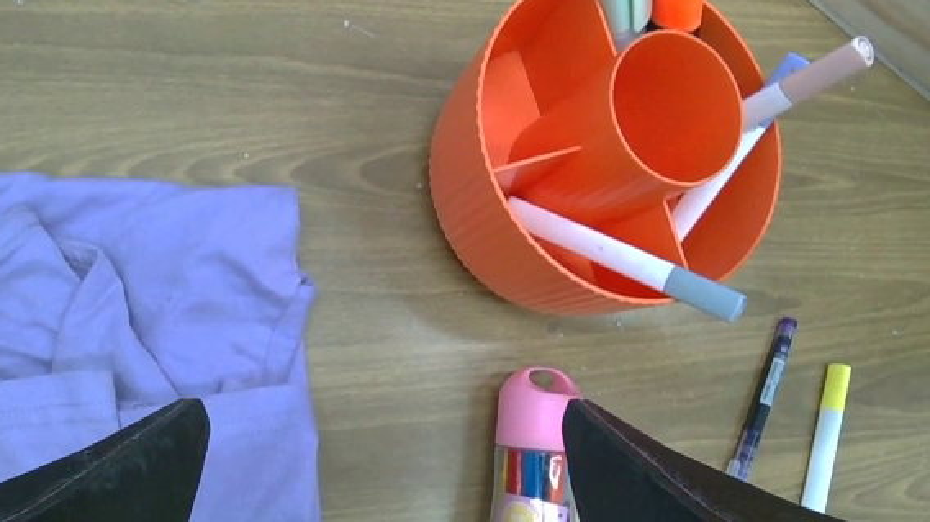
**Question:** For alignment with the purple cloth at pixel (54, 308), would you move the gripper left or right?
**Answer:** Left.

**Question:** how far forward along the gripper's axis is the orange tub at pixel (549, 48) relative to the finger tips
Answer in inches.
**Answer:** Approx. 8.7 inches.

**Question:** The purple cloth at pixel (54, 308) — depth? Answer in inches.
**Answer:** Approx. 10.6 inches.

